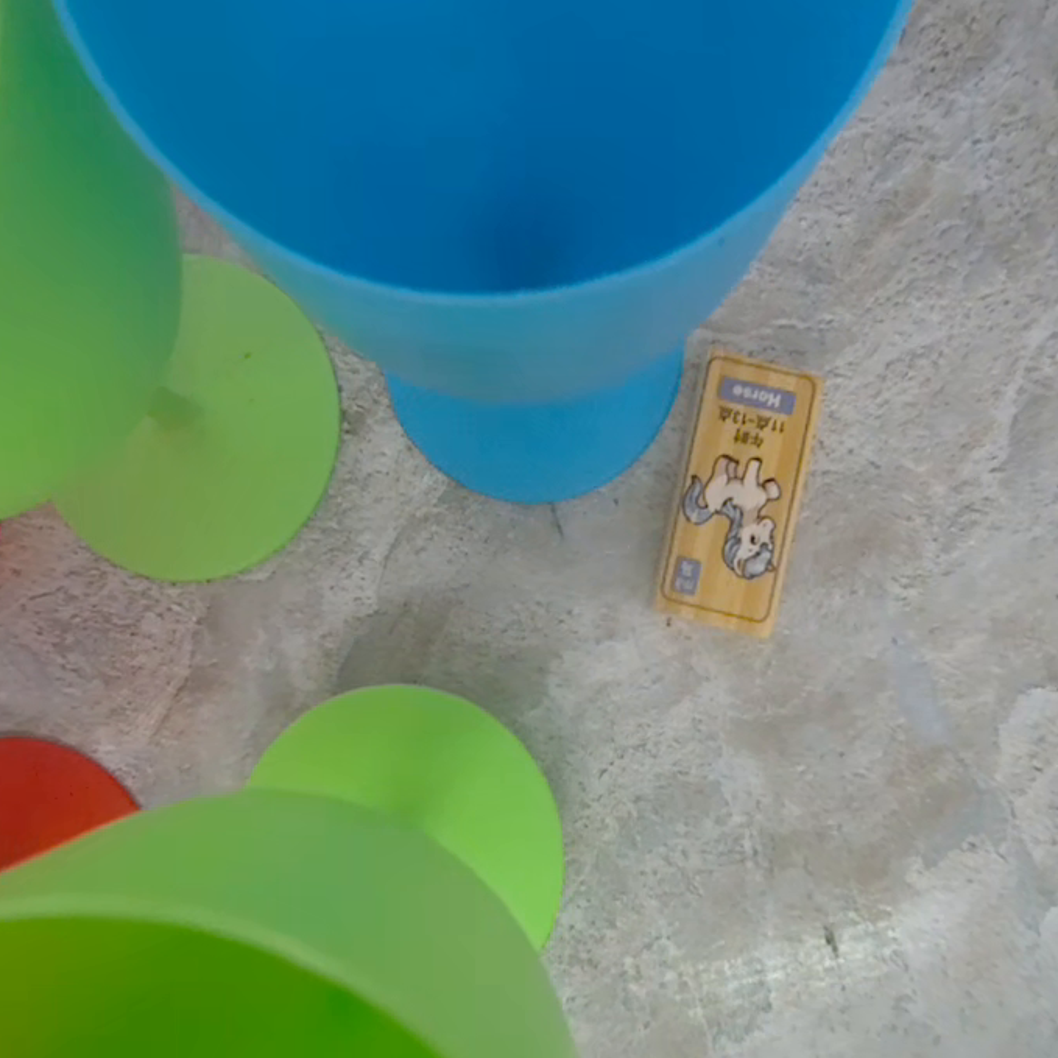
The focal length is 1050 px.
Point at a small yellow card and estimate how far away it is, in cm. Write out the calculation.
Position in the image: (751, 405)
Opposite edges: (712, 623), (765, 365)
Size in the image = sqrt((765 - 712)**2 + (623 - 365)**2) = 263 px
Physical size ~ 5.9 cm
Depth = focal length * physical size / size in the image = 1050 * 5.9 / 263 = 23.6 cm
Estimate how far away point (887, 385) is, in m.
0.26
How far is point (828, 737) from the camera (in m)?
0.26
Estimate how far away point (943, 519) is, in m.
0.26
